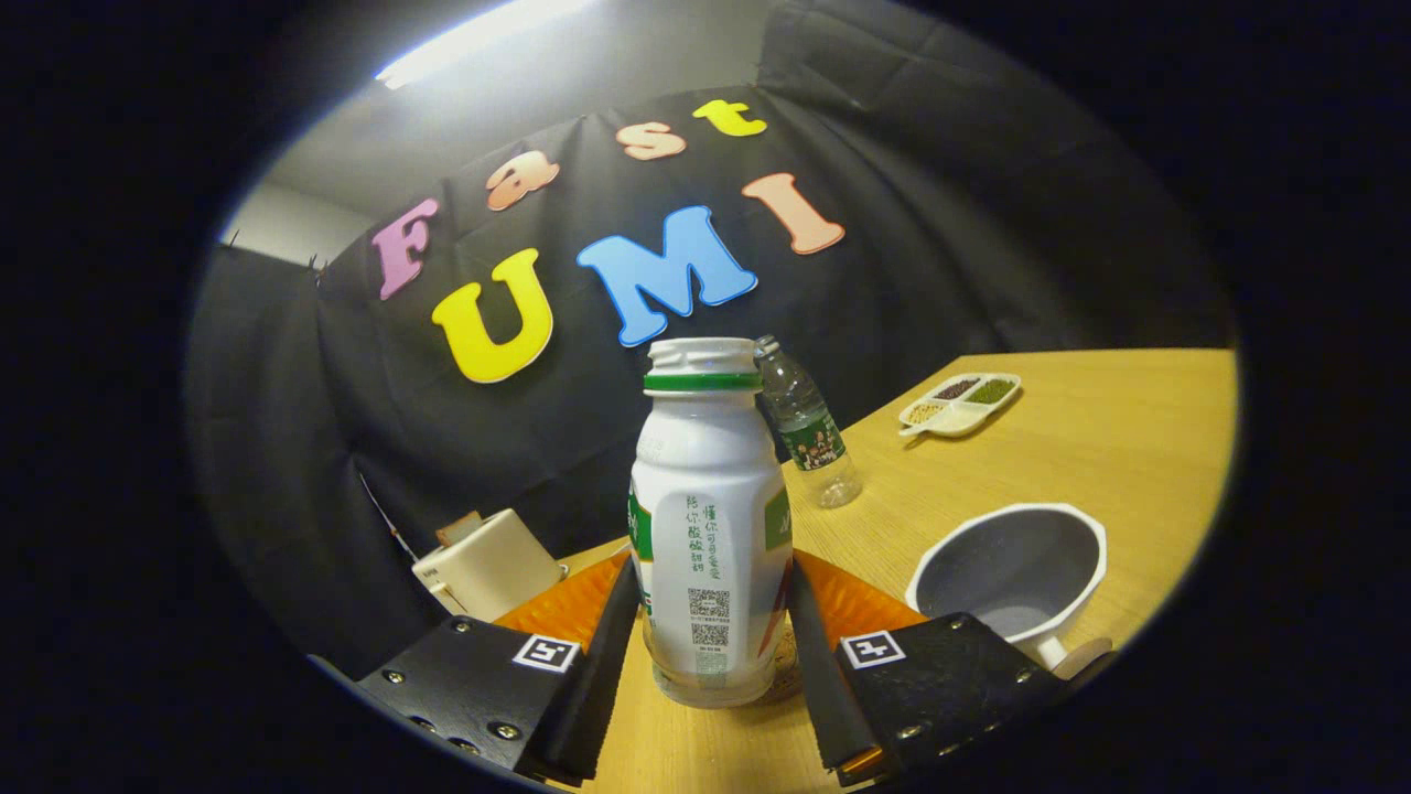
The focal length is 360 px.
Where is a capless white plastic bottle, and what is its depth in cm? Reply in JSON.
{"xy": [709, 518], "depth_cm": 9.5}
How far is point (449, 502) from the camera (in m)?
0.651
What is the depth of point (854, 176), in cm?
69.9
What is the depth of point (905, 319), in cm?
76.0
